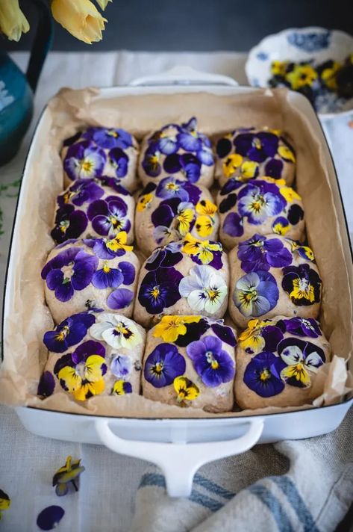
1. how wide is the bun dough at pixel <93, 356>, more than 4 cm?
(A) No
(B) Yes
(B) Yes
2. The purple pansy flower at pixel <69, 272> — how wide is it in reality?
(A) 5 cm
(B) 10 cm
(A) 5 cm
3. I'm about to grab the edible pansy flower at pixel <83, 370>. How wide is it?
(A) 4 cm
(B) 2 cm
(A) 4 cm
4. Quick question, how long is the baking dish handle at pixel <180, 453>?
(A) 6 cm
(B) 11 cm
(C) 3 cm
(B) 11 cm
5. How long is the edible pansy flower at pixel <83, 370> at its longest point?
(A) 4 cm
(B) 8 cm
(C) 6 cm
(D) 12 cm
(C) 6 cm
